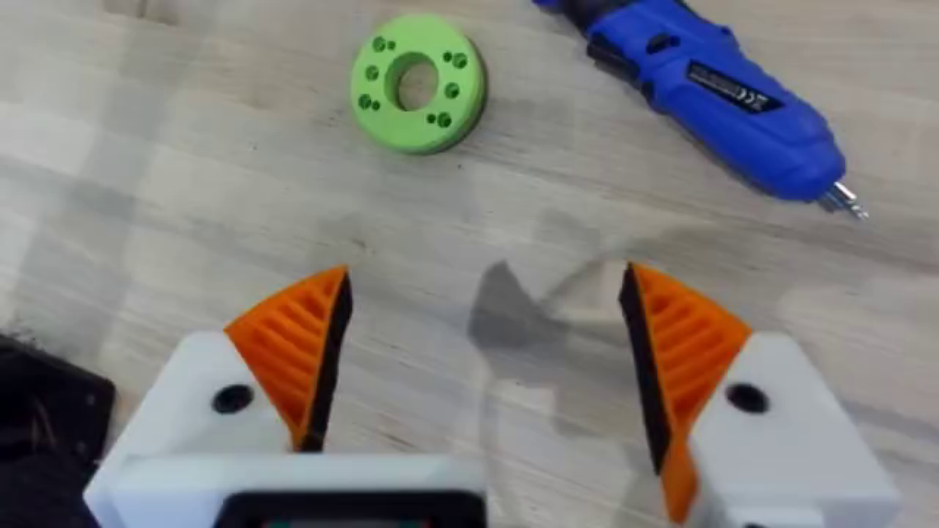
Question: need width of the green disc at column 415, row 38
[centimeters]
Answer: 9.1 cm

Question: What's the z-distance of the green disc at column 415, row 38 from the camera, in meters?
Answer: 0.345 m

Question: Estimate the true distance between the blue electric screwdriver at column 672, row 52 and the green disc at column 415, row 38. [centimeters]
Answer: 15.8 cm

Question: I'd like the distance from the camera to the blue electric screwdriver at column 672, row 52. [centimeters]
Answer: 28.7 cm

